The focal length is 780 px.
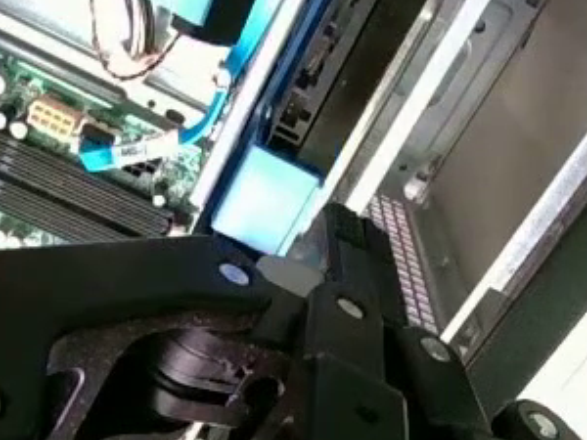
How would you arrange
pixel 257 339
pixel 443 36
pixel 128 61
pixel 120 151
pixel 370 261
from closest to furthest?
pixel 257 339, pixel 370 261, pixel 443 36, pixel 120 151, pixel 128 61

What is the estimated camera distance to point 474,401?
0.117 m

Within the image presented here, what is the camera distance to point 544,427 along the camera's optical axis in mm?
120

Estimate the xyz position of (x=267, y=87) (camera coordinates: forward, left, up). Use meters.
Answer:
(0.206, 0.007, 0.034)

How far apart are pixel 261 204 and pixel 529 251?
0.071 metres

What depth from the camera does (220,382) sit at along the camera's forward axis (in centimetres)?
11.2

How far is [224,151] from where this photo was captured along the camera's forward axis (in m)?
0.211

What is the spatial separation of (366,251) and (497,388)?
81 mm

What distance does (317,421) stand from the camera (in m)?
0.085

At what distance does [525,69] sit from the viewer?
31.3 centimetres

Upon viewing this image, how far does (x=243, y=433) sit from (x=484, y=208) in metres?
0.192

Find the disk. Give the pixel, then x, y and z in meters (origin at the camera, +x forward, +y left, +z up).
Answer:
(333, 38), at (0.193, -0.010, 0.044)

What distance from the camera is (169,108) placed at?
0.350 m

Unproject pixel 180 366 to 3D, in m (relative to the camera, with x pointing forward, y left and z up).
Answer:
(0.109, 0.016, -0.021)

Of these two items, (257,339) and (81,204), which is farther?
(81,204)

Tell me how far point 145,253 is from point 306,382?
1.19 inches

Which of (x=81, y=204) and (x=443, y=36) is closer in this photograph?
(x=443, y=36)

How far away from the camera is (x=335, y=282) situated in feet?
0.426
